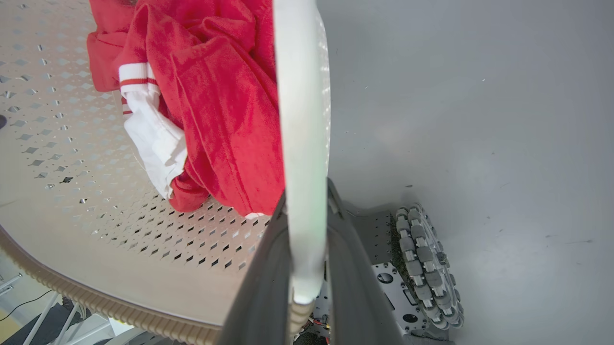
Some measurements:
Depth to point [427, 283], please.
~324 mm
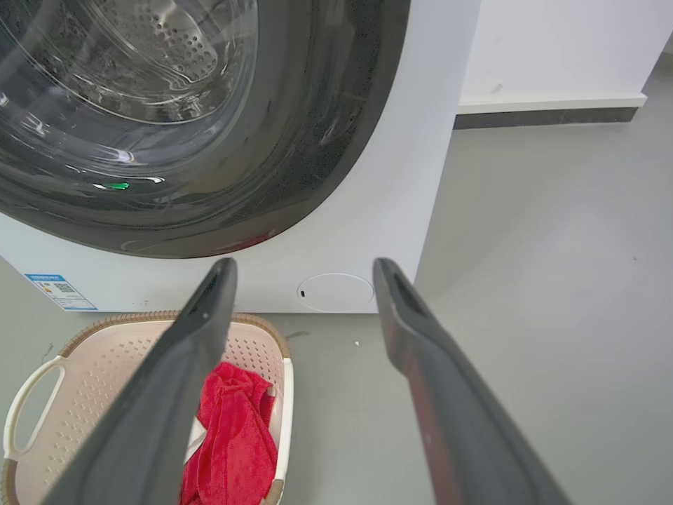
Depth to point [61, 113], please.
~335 mm
